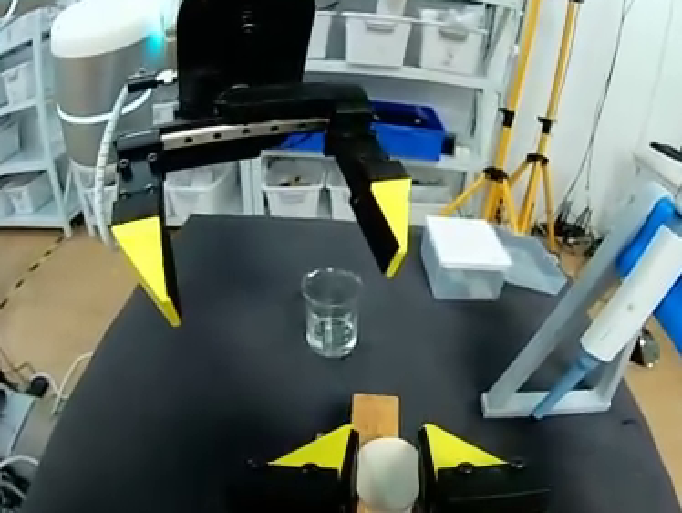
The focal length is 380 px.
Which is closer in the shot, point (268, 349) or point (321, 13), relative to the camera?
point (268, 349)

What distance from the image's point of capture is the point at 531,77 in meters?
1.889

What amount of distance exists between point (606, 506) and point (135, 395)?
511mm

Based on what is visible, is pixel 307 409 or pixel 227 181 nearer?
pixel 307 409

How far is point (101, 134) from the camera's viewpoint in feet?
0.940

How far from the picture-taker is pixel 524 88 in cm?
193.4

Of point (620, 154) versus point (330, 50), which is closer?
point (330, 50)

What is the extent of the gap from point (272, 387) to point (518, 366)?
0.835ft

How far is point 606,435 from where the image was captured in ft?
1.043

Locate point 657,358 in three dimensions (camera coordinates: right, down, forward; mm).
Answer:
(1534, 473, 1361)

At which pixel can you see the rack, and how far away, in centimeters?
(378, 408), 27.6 centimeters

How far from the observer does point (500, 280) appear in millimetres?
506

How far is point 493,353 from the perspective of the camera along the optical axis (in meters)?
0.435

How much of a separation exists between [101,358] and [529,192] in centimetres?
202.6

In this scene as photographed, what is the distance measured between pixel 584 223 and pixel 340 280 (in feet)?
8.495

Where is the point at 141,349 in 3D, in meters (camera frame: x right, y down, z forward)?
(-0.253, 0.109, 0.426)

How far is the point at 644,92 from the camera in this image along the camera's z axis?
5.944ft

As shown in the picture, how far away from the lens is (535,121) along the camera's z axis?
2026mm
